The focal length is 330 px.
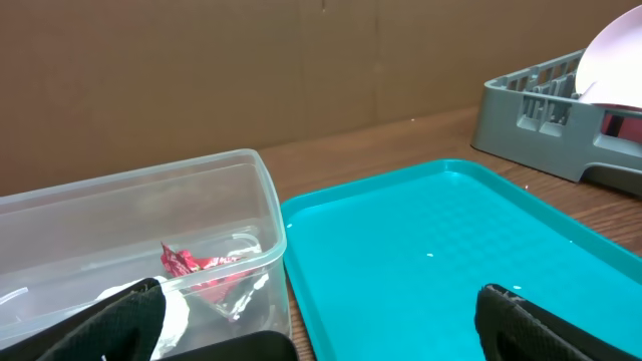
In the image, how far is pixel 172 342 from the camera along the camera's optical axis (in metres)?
0.252

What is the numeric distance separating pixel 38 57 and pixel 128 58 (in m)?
0.113

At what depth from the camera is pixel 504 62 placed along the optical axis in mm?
697

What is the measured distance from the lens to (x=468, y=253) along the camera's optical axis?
33.7cm

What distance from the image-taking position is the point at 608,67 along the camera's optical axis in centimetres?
48.1

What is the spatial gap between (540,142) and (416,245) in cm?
26.2

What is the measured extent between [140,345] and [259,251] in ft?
0.924

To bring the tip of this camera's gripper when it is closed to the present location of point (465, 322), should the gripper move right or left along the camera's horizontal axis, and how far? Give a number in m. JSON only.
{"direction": "right", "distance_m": 0.122}

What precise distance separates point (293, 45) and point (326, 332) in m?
0.454

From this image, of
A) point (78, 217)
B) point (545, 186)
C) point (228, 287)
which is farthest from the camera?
point (545, 186)

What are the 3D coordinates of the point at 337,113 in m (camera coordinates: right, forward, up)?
(0.032, 0.631, 0.132)

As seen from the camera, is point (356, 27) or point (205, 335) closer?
point (205, 335)

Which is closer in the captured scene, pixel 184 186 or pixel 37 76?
pixel 184 186

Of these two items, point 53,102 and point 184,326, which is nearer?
point 184,326

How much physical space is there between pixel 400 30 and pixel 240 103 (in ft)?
1.052

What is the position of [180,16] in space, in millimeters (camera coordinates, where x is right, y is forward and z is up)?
(-209, 480, 246)

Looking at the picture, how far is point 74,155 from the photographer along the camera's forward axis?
525mm

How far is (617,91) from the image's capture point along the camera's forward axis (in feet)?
1.265

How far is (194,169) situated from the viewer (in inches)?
13.57

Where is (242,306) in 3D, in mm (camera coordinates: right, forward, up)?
(-65, 267, -102)

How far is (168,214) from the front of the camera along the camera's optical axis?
1.187 ft

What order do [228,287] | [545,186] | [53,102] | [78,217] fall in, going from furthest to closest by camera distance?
[53,102] → [545,186] → [78,217] → [228,287]

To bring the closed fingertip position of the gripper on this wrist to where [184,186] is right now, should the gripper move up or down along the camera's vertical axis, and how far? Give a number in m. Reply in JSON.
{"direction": "up", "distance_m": 0.030}

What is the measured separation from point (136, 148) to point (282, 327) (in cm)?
43.9

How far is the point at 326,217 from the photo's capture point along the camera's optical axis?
1.351ft

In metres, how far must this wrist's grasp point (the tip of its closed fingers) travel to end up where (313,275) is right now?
0.243

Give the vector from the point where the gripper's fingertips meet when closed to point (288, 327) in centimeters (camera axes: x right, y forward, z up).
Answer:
(-2.5, 16.6, -8.3)
